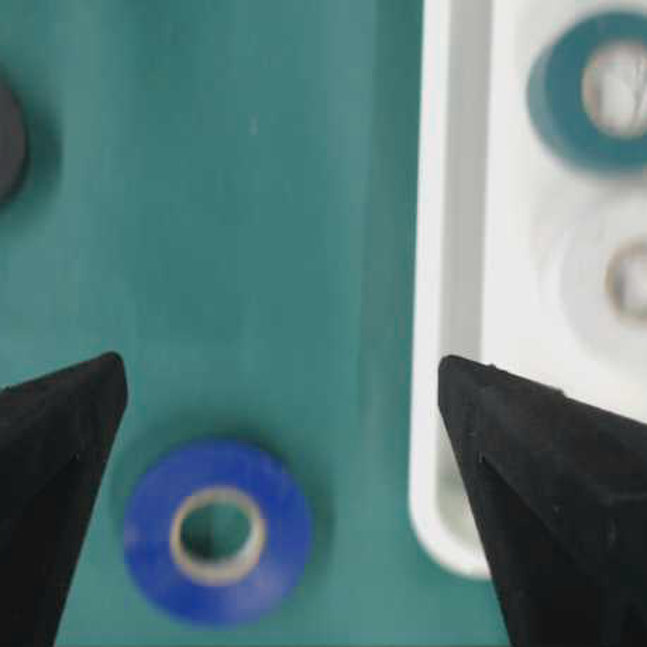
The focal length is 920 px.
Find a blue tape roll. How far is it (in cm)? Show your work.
Position in the image: (224, 595)
Opposite edges: (138, 485), (296, 580)
Size in pixels = sqrt((296 - 138)**2 + (580 - 485)**2) = 184 px
Physical size ~ 7.4 cm
Distance = focal length * physical size / size in pixels = 920 * 7.4 / 184 = 37.0 cm
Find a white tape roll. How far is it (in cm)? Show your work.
Position in the image: (644, 264)
Opposite edges: (643, 192), (643, 368)
Size in pixels = 368 - 192 = 176 px
Physical size ~ 7.7 cm
Distance = focal length * physical size / size in pixels = 920 * 7.7 / 176 = 40.2 cm
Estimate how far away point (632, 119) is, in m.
0.395
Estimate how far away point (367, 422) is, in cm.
38.4
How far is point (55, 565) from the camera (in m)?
0.123
